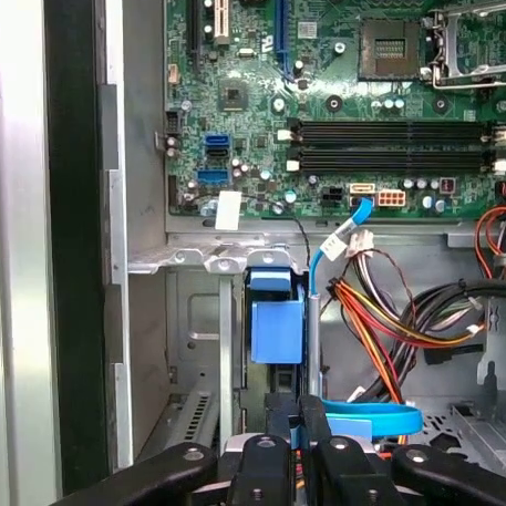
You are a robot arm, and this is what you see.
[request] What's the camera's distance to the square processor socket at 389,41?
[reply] approximately 12.0 in
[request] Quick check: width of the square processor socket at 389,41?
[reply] approximately 1.6 in
